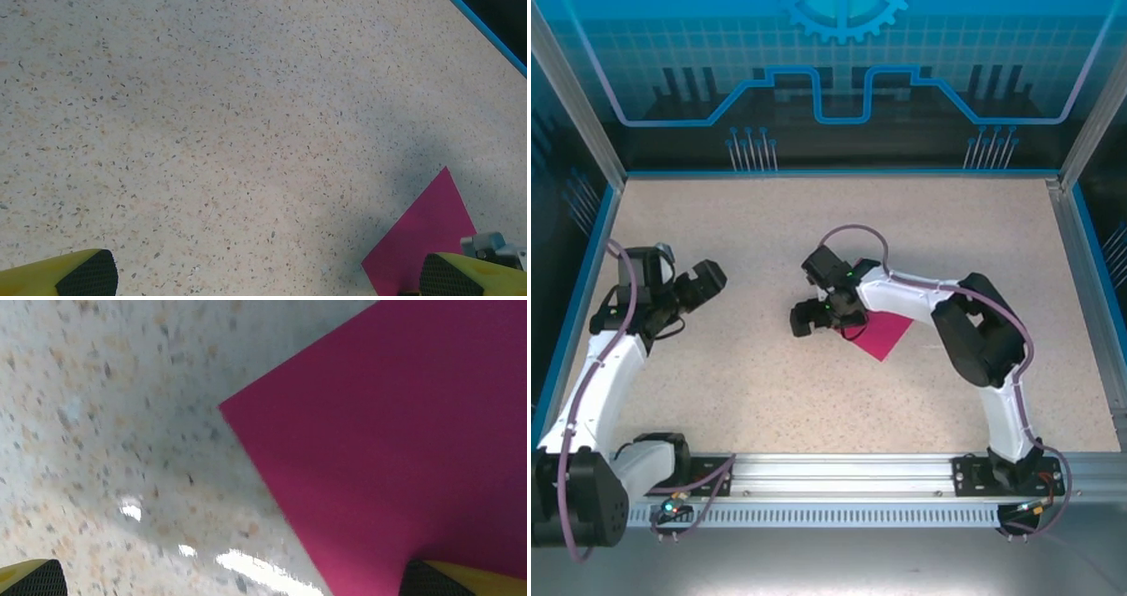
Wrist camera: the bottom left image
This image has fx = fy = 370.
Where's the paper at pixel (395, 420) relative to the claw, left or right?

Right, judging by the image.

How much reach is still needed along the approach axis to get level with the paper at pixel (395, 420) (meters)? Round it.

Roughly 0.01 meters.

